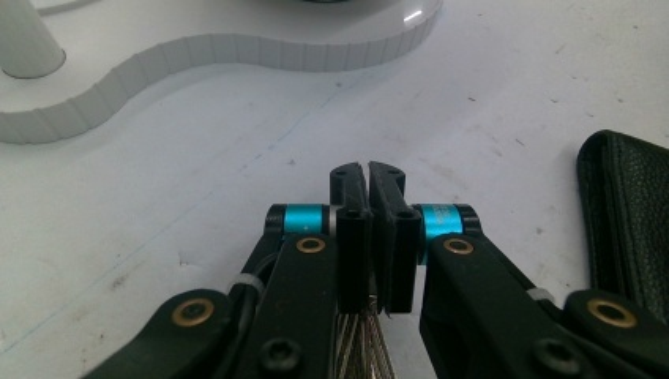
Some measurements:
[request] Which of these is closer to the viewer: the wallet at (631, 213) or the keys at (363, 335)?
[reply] keys
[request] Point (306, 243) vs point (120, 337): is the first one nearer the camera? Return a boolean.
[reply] True
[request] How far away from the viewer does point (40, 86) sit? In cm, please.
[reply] 12
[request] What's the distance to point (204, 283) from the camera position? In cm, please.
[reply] 11
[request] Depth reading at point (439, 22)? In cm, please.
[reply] 20
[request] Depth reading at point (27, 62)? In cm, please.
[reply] 12
